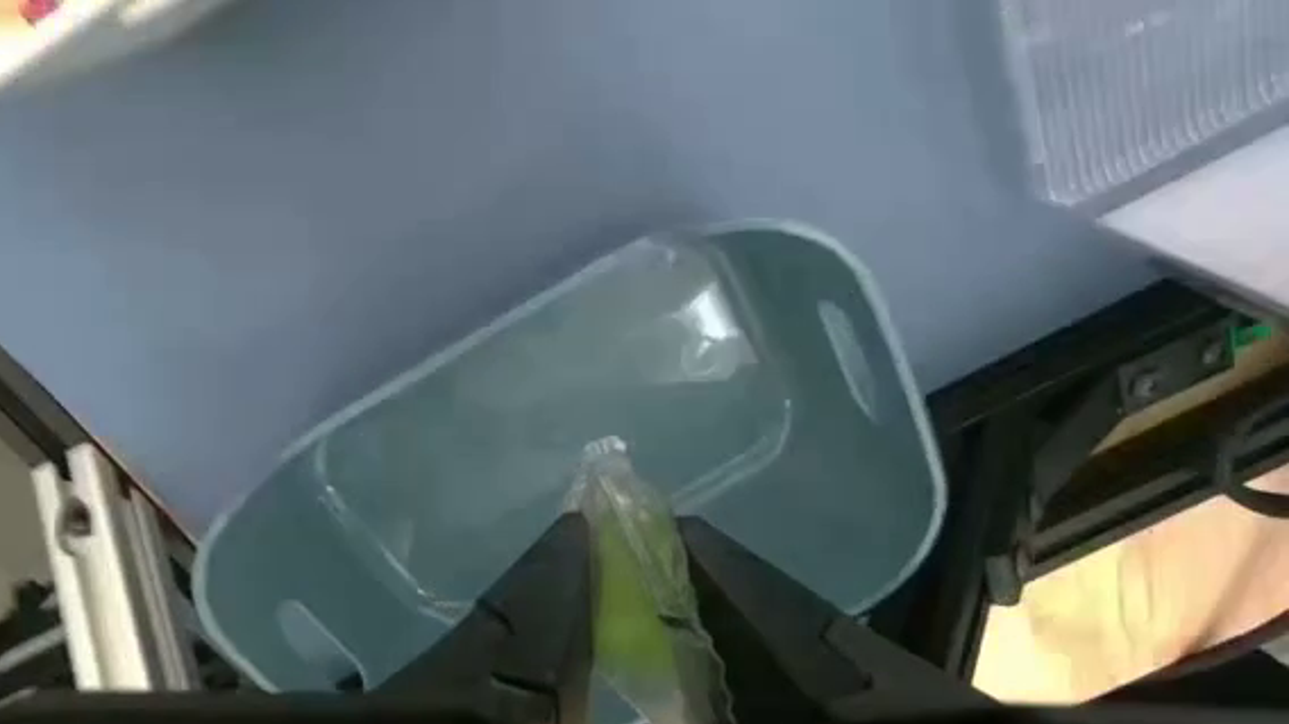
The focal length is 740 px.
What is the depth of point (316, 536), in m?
0.196
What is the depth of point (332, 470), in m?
0.199
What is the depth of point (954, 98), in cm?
18.8
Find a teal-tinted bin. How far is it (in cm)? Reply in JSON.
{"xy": [706, 350], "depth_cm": 20.2}
